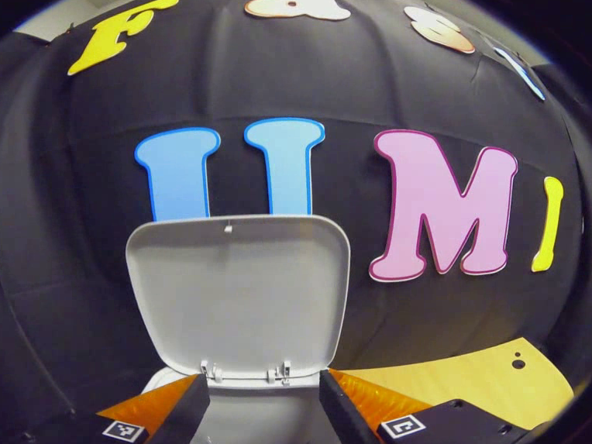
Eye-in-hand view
Could you estimate how far point (85, 187) is from the camera? A rough figure will do.
Answer:
377 millimetres
Ranking point (401, 223) and point (308, 297) by distance from the camera, which comes out farther?
Answer:
Point (401, 223)
Point (380, 236) and point (127, 249): which of them is farther from the lens?
Answer:
Point (380, 236)
How far from the camera would you say point (190, 235) is? A rough figure will do.
Answer:
181 millimetres
How far is point (412, 206) from me, looking through this camera? A rough figure will do.
Answer:
402 millimetres
